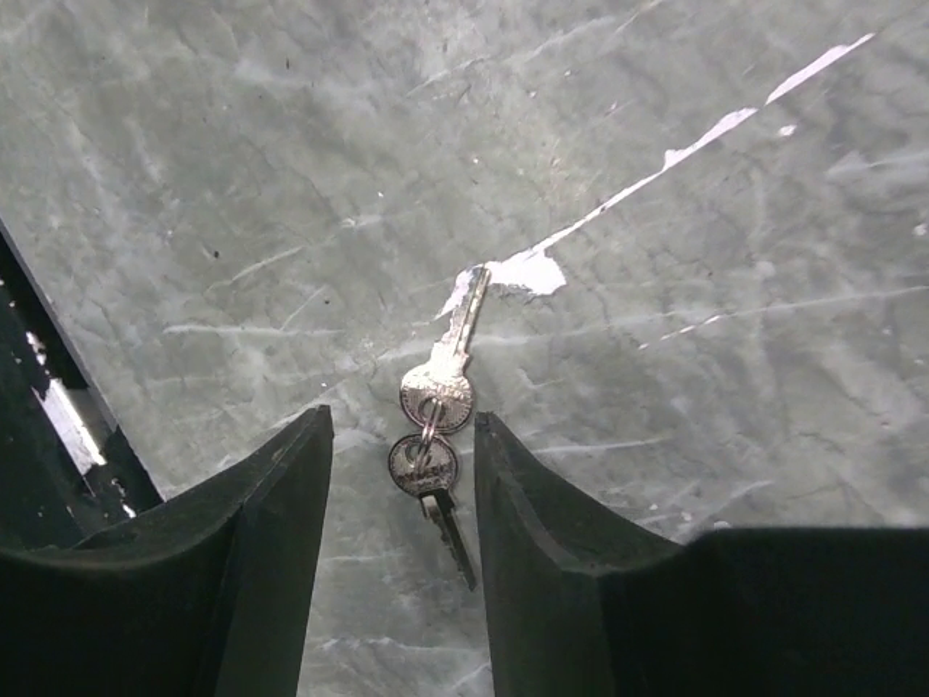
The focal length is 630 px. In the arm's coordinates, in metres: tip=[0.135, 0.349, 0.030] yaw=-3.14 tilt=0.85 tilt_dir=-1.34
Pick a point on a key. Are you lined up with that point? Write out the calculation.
Key: at (436, 388)
Spot straight below the gripper: (420, 412)
Error right in the picture ≈ 0.004 m
Error up in the picture ≈ 0.007 m
Picture right, in the arm's axes = (cos(yaw), sin(yaw)) = (cos(-3.14), sin(-3.14)) = (-1.000, -0.002)
Picture up, in the arm's axes = (-sin(yaw), cos(yaw)) = (0.002, -1.000)
Move = error right × picture right + error up × picture up = 0.004 × (-1.000, -0.002) + 0.007 × (0.002, -1.000) = (-0.004, -0.007) m
New position = tip + move = (0.135, 0.349) + (-0.004, -0.007) = (0.131, 0.342) m
Length of the move = √((-0.004)² + (-0.007)²) = 0.008 m
Lined up (within 0.02 m)? 0.008 < 0.02, so yes
